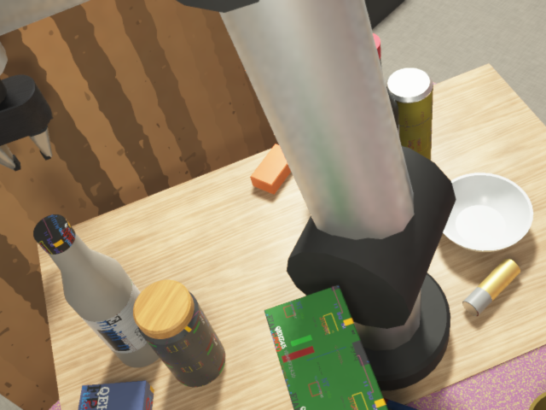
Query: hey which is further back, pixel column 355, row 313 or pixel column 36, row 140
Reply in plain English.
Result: Between pixel column 355, row 313 and pixel column 36, row 140, the more distant from the lens is pixel column 36, row 140.
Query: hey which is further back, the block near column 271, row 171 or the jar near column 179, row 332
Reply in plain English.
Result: Between the block near column 271, row 171 and the jar near column 179, row 332, the more distant from the lens is the block.
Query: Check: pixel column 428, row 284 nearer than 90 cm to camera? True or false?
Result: True
